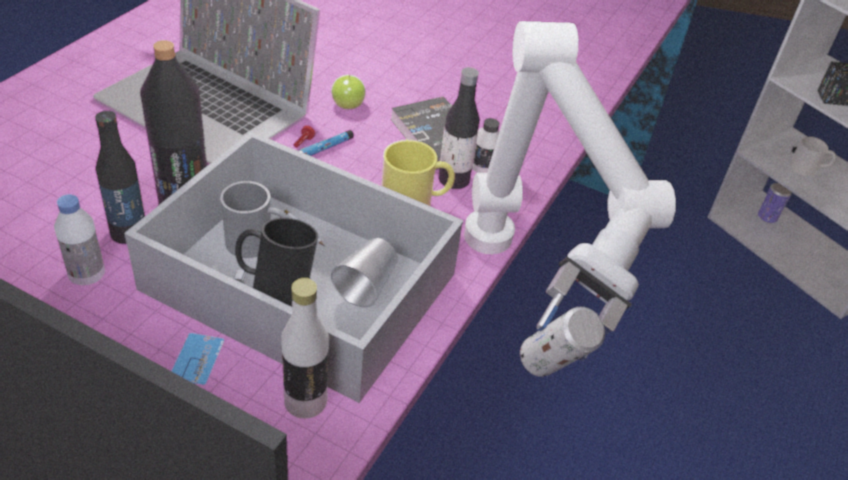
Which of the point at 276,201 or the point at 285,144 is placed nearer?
the point at 276,201

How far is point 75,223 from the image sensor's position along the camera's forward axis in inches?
48.18

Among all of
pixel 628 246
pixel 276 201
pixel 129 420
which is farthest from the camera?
pixel 276 201

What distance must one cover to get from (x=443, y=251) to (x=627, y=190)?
29.7 cm

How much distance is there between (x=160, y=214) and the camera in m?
1.260

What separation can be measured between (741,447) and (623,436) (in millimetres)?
297

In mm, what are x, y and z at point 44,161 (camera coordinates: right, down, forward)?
(-673, -139, 1498)

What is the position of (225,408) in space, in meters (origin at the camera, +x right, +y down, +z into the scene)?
(-0.186, 0.158, 0.790)

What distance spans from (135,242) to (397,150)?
0.471 m

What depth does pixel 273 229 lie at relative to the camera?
4.026 ft

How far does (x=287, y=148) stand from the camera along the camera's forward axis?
54.90 inches

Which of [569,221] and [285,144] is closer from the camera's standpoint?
[285,144]

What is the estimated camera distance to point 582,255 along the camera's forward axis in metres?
1.057

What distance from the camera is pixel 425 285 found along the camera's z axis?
4.115 feet

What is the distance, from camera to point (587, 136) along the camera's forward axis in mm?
1107

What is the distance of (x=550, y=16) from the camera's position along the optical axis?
2.057m

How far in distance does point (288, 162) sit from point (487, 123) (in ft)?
1.218
